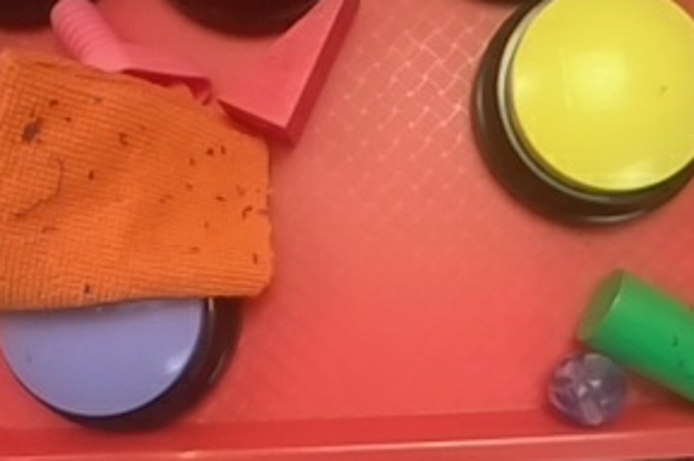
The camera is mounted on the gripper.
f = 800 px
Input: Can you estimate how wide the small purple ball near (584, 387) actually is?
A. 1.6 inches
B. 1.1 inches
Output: B.
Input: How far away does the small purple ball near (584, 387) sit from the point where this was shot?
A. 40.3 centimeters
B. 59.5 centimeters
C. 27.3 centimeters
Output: C.
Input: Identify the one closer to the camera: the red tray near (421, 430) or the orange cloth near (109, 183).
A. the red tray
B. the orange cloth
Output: B.
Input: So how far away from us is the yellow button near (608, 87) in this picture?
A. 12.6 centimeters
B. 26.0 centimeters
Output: B.
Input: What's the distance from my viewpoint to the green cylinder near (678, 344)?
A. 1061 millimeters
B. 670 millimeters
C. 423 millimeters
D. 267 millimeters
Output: D.
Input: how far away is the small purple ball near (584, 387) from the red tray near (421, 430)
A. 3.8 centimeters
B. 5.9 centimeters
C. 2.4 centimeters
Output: B.
